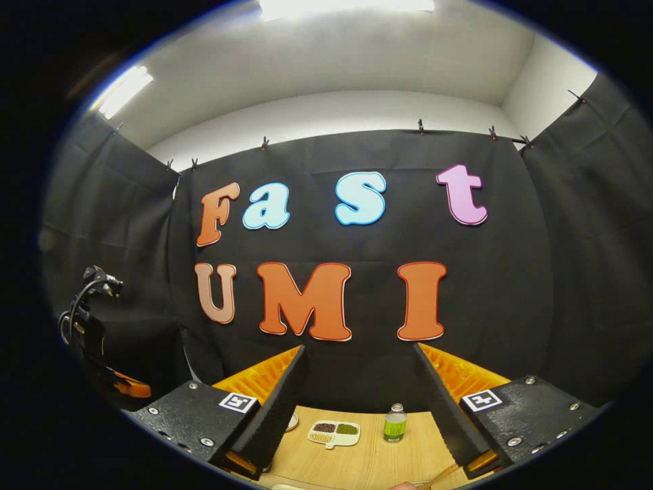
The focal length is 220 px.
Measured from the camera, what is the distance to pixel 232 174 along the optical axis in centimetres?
91.3

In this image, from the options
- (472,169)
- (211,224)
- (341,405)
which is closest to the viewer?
(341,405)

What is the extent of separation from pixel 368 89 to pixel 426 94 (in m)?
0.490

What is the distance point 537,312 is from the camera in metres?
0.460

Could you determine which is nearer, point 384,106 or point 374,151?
point 374,151

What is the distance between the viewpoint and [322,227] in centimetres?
75.2

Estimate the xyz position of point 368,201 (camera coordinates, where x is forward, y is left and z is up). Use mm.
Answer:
(732, -143, 175)

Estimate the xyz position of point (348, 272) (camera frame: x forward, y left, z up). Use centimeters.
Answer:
(68.8, -7.0, -10.0)

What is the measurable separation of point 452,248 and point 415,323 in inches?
12.12

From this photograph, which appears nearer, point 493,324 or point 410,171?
point 493,324

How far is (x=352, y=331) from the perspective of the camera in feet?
2.138

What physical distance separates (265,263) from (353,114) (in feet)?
3.977

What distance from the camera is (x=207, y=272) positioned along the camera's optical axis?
810 mm

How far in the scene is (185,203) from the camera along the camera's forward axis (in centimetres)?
92.0

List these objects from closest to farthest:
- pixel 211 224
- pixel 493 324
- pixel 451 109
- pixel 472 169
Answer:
pixel 493 324
pixel 472 169
pixel 211 224
pixel 451 109

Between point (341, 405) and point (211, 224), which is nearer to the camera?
point (341, 405)

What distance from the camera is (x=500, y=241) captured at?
0.584 meters

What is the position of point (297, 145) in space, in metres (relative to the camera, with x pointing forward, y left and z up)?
(0.889, 0.146, 0.511)

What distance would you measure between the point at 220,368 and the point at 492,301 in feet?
3.861

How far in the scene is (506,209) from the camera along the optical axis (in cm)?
60.7

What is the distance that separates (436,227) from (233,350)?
95.5cm

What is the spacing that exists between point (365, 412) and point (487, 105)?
2.438 m

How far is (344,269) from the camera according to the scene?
0.692 metres
